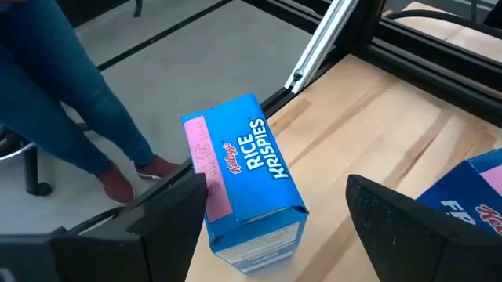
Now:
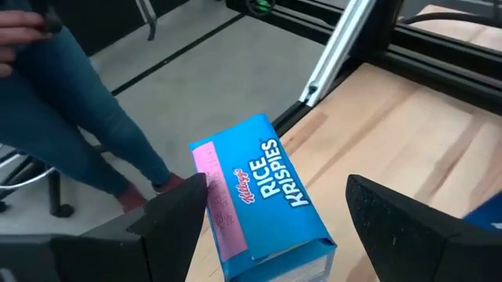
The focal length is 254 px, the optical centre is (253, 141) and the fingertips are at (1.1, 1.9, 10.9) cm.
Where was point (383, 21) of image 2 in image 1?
[368, 14]
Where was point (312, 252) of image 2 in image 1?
[287, 218]
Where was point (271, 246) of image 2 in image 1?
[252, 211]
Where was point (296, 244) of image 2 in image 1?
[275, 210]
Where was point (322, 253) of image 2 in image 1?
[296, 220]
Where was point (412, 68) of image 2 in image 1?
[393, 62]
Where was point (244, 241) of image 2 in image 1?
[229, 206]
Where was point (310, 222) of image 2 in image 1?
[288, 192]
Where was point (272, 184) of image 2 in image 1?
[257, 158]
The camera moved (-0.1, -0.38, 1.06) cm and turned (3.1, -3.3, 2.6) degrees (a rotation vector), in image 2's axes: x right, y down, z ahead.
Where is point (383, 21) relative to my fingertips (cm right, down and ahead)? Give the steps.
Match in image 1: (368, 14)
Lens distortion: small
With the camera's turn undone = (368, 14) rotated by (-3.1, 3.3, -2.6) degrees = (377, 22)
Parallax in x = 377 - 383 = -6 px, too small to triangulate
Depth ~ 27.5 cm
Right of the camera ~ 14.2 cm
Down from the camera ~ -13.2 cm
Offset = (right, down, depth) - fingertips = (14.2, -13.2, 27.5) - (1.1, 1.9, 10.9) = (13.1, -15.1, 16.6) cm
If I closed now, would that point be between the fingertips? no
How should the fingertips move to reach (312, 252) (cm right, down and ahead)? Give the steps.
Match in image 1: (287, 218)
Lens distortion: small
With the camera's turn undone = (287, 218) rotated by (-3.1, 3.3, -2.6) degrees = (307, 232)
Parallax in y = 232 - 252 = -20 px
Pixels from centre = 232 - 141 = 91 px
Depth = (focal length * move down - pixels from centre * move ahead) / parallax = (254 * (-0.38) - 91 * 1.06) / (-20) = (-96.52 - 96.46) / (-20) = -192.98 / (-20) = 9.6 cm
Right of the camera = (x - centre x) * depth / focal length = (312 - 253) * 9.6 / 254 = 2.2 cm
Down from the camera = (y - centre y) * depth / focal length = (252 - 141) * 9.6 / 254 = 4.2 cm
Offset = (right, down, depth) - fingertips = (2.2, 4.2, 9.6) - (1.1, 1.9, 10.9) = (1.1, 2.3, -1.3) cm
If I closed now, would that point be between the fingertips? no
